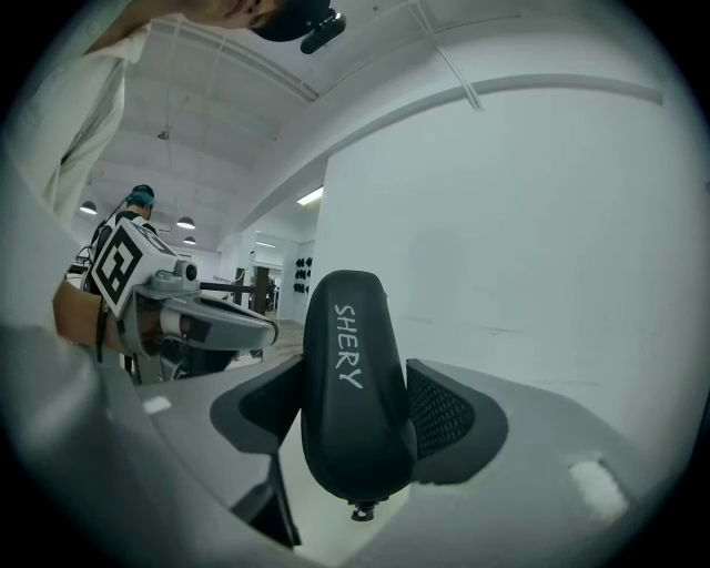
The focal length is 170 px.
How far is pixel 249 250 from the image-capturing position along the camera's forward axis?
355.4 centimetres

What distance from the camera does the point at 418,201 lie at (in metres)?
0.620

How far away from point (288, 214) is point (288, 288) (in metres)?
2.036

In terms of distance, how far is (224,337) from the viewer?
0.117 m

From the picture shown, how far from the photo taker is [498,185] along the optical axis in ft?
1.390

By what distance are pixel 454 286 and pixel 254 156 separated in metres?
4.072

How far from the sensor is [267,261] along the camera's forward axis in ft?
14.086

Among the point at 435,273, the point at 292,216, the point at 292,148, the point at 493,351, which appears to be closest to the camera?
the point at 493,351

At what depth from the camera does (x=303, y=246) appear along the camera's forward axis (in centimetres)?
439.0

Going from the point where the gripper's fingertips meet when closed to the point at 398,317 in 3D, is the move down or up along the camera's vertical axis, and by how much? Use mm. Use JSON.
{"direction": "down", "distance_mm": 89}

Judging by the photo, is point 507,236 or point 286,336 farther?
point 286,336

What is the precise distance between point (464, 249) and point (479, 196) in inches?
7.87

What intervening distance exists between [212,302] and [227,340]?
0.214 ft

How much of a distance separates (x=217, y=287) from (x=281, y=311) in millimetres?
3116

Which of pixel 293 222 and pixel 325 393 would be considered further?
pixel 293 222

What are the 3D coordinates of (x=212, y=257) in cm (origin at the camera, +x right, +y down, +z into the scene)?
(-442.7, -72.5, 422.6)

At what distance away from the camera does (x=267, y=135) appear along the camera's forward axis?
2.033m

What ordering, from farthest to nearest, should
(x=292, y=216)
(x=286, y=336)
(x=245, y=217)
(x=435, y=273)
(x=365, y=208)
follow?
(x=292, y=216), (x=286, y=336), (x=245, y=217), (x=365, y=208), (x=435, y=273)

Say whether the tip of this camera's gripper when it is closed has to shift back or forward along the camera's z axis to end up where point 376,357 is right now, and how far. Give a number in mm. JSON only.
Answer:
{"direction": "back", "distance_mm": 23}

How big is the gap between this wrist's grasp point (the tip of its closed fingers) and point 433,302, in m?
0.525

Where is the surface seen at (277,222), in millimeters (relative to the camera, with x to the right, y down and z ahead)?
(-2070, -1569, 4086)

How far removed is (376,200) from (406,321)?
56.7 cm

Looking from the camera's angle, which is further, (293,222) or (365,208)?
(293,222)

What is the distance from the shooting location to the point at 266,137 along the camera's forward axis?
2.037 m

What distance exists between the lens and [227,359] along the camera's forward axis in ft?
0.437

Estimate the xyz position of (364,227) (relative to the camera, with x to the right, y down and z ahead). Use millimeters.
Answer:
(42, -259, 788)

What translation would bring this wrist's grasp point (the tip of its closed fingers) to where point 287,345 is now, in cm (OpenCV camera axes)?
(-117.4, 106.5, 258.7)
